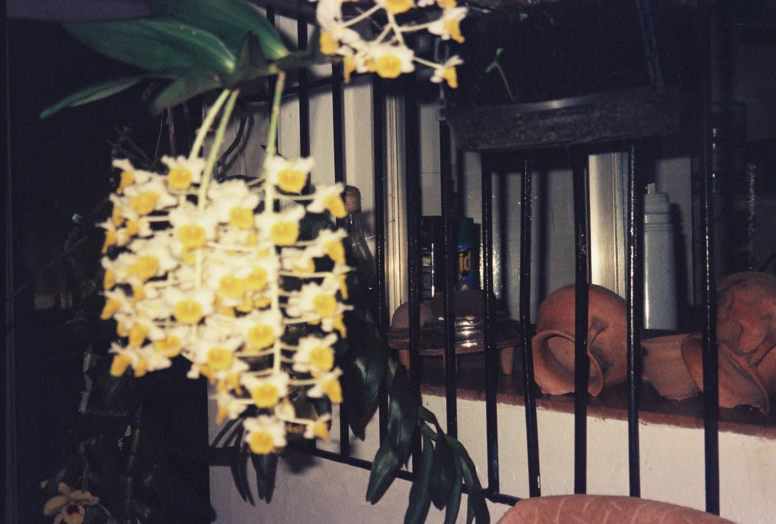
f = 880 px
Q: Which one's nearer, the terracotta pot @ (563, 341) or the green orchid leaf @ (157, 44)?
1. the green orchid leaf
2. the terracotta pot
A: 1
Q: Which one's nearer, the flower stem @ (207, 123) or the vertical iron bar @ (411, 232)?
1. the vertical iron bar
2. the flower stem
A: 2
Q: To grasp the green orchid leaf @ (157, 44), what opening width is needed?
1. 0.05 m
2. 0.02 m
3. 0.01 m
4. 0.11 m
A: 1
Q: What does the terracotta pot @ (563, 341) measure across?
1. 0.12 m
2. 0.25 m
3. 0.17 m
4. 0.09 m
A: 3
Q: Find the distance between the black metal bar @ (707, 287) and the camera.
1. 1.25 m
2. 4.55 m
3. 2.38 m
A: 1
